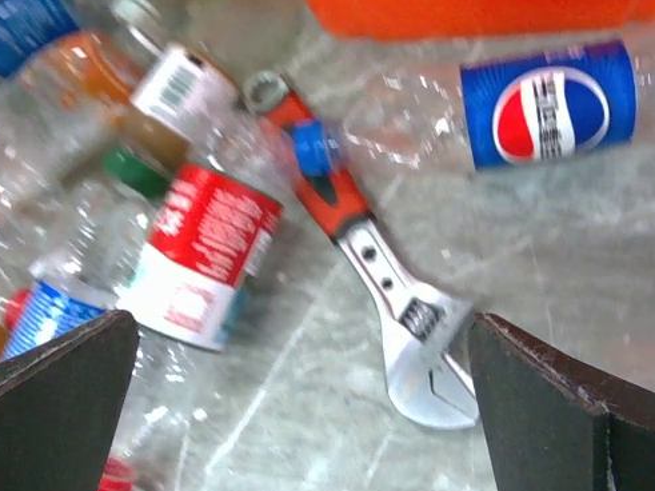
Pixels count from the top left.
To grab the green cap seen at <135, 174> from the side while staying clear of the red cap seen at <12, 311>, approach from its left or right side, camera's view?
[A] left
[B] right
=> B
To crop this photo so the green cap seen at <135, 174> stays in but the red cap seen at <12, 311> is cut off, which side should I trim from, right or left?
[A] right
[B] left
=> B
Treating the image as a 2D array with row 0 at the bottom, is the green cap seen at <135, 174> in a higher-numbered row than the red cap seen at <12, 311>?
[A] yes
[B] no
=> A
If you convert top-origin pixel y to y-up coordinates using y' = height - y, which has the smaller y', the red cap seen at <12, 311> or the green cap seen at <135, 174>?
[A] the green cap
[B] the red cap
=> B
